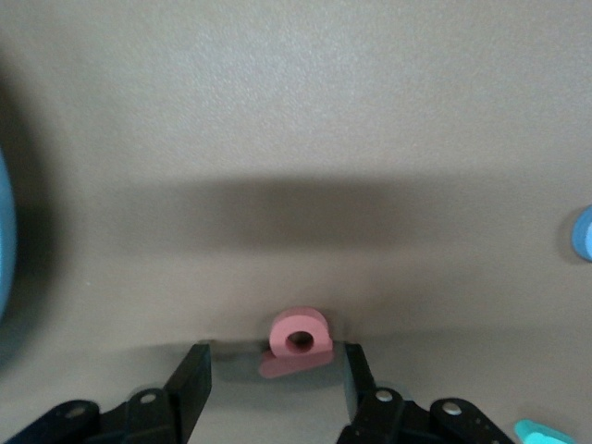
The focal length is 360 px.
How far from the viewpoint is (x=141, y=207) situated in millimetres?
142

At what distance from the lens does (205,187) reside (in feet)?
0.46

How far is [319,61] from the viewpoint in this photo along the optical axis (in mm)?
130

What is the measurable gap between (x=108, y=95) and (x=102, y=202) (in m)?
0.04

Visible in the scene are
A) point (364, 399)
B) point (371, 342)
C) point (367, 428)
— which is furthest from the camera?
point (371, 342)

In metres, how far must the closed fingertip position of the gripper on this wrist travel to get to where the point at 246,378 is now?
0.01

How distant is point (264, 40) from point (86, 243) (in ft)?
0.35

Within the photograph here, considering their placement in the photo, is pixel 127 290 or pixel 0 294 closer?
pixel 0 294

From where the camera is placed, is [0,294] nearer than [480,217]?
Yes

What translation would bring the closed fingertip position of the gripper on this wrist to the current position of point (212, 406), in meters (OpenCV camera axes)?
(-0.029, 0.019, -0.003)

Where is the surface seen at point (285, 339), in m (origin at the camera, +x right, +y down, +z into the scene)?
(-0.006, 0.047, 0.147)

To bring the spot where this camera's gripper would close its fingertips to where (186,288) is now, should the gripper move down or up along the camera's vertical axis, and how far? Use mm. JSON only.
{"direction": "up", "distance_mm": 36}

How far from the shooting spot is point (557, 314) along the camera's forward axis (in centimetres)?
15.0

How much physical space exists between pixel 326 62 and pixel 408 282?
92 millimetres

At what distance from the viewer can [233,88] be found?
0.434 feet

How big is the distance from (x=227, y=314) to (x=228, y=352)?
0.02 meters

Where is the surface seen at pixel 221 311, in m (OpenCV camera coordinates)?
(-0.033, 0.036, 0.151)

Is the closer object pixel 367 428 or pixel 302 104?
pixel 367 428

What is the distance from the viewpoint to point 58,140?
0.446ft

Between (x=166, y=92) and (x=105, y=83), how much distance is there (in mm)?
23

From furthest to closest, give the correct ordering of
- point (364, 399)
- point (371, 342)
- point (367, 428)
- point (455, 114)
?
point (371, 342), point (455, 114), point (364, 399), point (367, 428)

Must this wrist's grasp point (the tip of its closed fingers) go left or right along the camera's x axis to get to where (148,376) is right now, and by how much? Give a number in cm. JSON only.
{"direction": "left", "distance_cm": 5.6}

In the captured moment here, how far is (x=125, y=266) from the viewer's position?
0.481 feet

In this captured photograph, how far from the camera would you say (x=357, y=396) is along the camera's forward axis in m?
0.12

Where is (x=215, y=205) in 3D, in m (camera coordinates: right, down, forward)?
(-0.033, -0.008, 0.142)

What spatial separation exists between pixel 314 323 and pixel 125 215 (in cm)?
8.7

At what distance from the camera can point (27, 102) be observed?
0.437 ft
